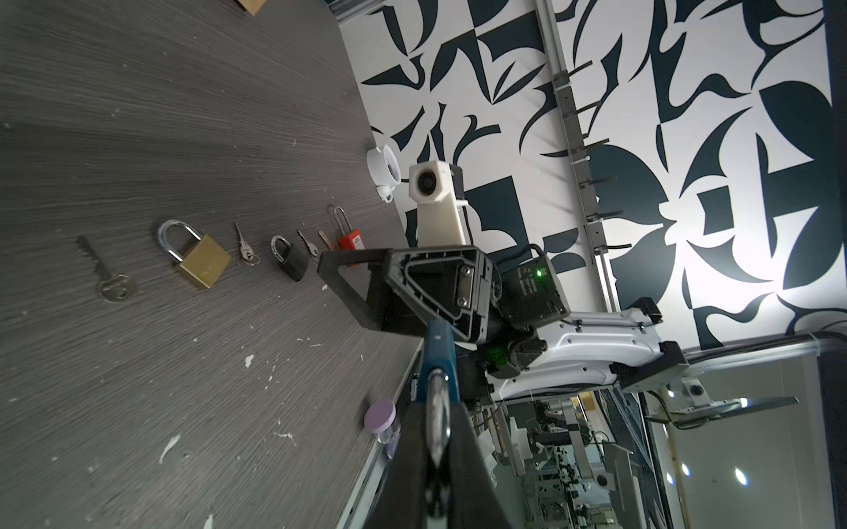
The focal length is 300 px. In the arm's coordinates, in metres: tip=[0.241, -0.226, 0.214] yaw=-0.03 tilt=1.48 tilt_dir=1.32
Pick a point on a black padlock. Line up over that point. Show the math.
Black padlock: at (289, 259)
Where the gripper would land: (39, 504)
Gap right in the image ~ 0.047 m
Gap up in the image ~ 0.209 m
Image right, in the arm's axes = (cos(yaw), sin(yaw)) = (cos(-0.03), sin(-0.03)) = (1.000, -0.030)
Image up, in the arm's axes = (-sin(yaw), cos(yaw)) = (0.030, 1.000)
Move = gap right * image right + gap up * image up = 0.047 * (1.000, -0.030) + 0.209 * (0.030, 1.000) = (0.053, 0.208) m
Goal = tip + move = (0.241, -0.226) + (0.053, 0.208) = (0.294, -0.018) m
Distance to move = sqrt(0.053**2 + 0.208**2) = 0.215 m
Lined up before the move (within 0.02 m)? 0.215 >= 0.02, so no
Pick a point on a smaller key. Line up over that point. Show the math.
Smaller key: at (246, 249)
Where the gripper would land: (39, 504)
Gap right in the image ~ 0.007 m
Gap up in the image ~ 0.185 m
Image right, in the arm's axes = (cos(yaw), sin(yaw)) = (cos(-0.03), sin(-0.03)) = (1.000, -0.030)
Image up, in the arm's axes = (-sin(yaw), cos(yaw)) = (0.030, 1.000)
Move = gap right * image right + gap up * image up = 0.007 * (1.000, -0.030) + 0.185 * (0.030, 1.000) = (0.013, 0.185) m
Goal = tip + move = (0.241, -0.226) + (0.013, 0.185) = (0.254, -0.041) m
Distance to move = sqrt(0.013**2 + 0.185**2) = 0.185 m
Lined up before the move (within 0.02 m)? 0.185 >= 0.02, so no
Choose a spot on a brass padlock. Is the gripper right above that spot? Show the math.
Brass padlock: at (196, 256)
Where the gripper would land: (39, 504)
Gap right in the image ~ -0.023 m, ignoring height (the point only appears right of the landing spot because of the viewpoint)
Gap up in the image ~ 0.140 m
Image right, in the arm's axes = (cos(yaw), sin(yaw)) = (cos(-0.03), sin(-0.03)) = (1.000, -0.030)
Image up, in the arm's axes = (-sin(yaw), cos(yaw)) = (0.030, 1.000)
Move = gap right * image right + gap up * image up = -0.023 * (1.000, -0.030) + 0.140 * (0.030, 1.000) = (-0.019, 0.141) m
Goal = tip + move = (0.241, -0.226) + (-0.019, 0.141) = (0.222, -0.085) m
Distance to move = sqrt((-0.019)**2 + 0.141**2) = 0.142 m
Lined up (within 0.02 m)? 0.142 >= 0.02, so no
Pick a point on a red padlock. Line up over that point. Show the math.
Red padlock: at (349, 236)
Where the gripper would land: (39, 504)
Gap right in the image ~ 0.108 m
Gap up in the image ~ 0.318 m
Image right, in the arm's axes = (cos(yaw), sin(yaw)) = (cos(-0.03), sin(-0.03)) = (1.000, -0.030)
Image up, in the arm's axes = (-sin(yaw), cos(yaw)) = (0.030, 1.000)
Move = gap right * image right + gap up * image up = 0.108 * (1.000, -0.030) + 0.318 * (0.030, 1.000) = (0.118, 0.315) m
Goal = tip + move = (0.241, -0.226) + (0.118, 0.315) = (0.359, 0.089) m
Distance to move = sqrt(0.118**2 + 0.315**2) = 0.336 m
Lined up before the move (within 0.02 m)? 0.336 >= 0.02, so no
